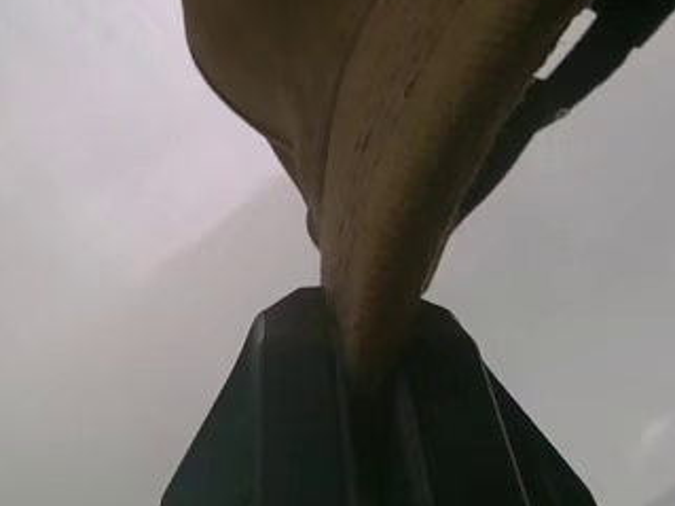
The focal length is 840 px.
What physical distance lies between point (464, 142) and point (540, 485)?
0.095 feet

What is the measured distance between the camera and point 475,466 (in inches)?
2.72

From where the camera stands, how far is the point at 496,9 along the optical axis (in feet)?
0.22

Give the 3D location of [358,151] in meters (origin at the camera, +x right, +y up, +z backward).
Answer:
(0.002, 0.011, -0.089)

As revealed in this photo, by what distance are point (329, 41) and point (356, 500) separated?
80 millimetres

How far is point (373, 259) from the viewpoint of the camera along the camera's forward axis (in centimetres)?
7.6

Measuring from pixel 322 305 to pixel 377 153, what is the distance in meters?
0.02

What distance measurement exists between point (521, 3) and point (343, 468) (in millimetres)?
40

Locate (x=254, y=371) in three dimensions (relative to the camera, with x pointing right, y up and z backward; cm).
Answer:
(-0.7, -1.1, -7.5)

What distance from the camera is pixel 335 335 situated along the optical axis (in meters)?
0.08

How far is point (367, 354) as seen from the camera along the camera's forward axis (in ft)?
0.25

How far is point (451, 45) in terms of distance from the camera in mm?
72

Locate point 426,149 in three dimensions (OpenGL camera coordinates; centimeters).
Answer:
(0.7, 0.9, -7.1)

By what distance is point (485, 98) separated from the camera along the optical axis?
69mm

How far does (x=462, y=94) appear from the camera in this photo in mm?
69

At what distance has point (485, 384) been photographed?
0.07 metres
